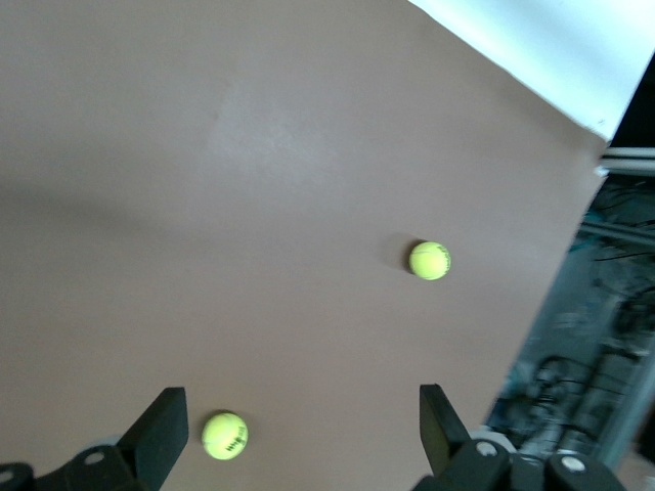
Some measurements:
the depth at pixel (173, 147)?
roughly 0.541 metres
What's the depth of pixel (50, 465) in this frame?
roughly 0.593 metres
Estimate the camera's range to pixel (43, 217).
roughly 0.508 metres
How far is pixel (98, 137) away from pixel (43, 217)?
roughly 0.126 metres
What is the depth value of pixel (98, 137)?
roughly 0.507 metres
